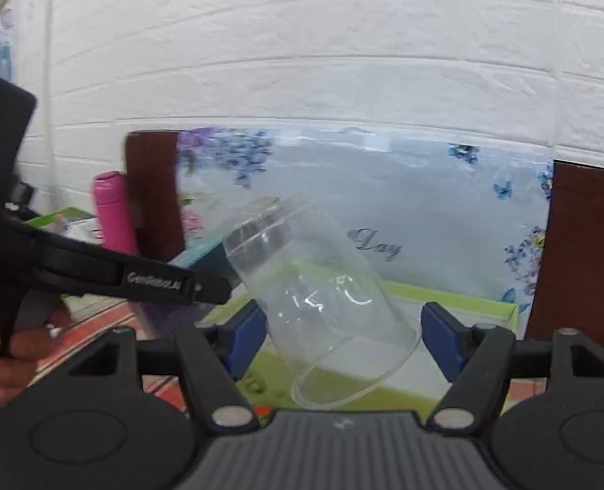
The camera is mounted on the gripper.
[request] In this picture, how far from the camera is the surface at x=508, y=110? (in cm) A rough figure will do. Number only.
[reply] 32
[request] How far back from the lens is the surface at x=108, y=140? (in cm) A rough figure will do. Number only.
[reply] 64
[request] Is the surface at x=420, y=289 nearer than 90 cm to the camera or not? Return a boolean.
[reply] true
